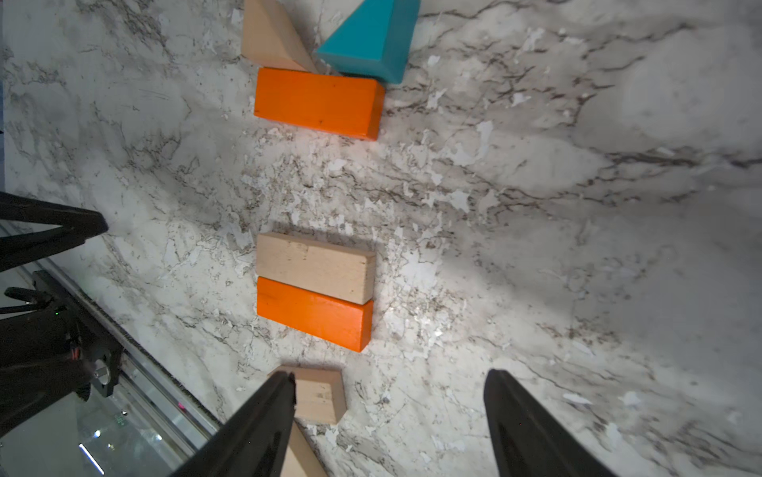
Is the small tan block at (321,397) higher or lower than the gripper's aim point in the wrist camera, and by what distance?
8.6 centimeters down.

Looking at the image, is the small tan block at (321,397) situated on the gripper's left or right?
Left.

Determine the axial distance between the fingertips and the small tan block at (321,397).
5.6 centimeters in the pointing direction.

